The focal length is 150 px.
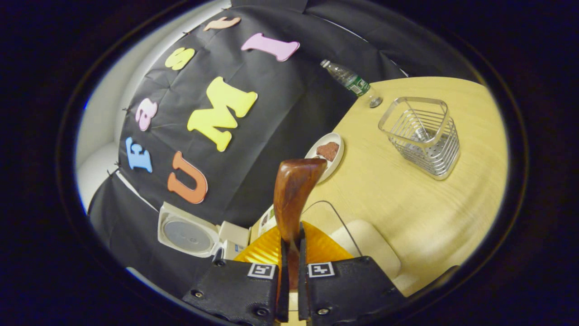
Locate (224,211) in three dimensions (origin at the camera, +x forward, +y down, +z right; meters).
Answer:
(0.782, 0.316, -0.402)

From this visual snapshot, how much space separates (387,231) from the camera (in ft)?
0.572

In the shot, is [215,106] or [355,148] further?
[215,106]

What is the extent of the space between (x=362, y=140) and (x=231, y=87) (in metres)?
0.654

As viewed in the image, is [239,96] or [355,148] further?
[239,96]

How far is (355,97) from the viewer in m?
0.609

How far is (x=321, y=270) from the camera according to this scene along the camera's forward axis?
0.179 ft

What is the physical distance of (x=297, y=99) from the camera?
1.982 feet

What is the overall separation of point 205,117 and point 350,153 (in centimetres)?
71.6

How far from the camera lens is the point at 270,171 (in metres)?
0.731

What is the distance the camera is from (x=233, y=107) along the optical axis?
2.026ft

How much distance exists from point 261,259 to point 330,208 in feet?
1.016

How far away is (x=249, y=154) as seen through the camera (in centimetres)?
70.0

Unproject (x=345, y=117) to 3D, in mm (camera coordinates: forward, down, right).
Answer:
(587, -254, 256)

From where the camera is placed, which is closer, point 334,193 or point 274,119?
point 334,193

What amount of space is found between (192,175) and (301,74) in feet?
2.802

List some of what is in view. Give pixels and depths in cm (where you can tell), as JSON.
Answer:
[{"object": "plastic bottle", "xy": [350, 81], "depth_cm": 32.3}, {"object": "empty wire chopstick holder", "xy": [423, 136]}]

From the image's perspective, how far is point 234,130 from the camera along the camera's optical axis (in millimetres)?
661
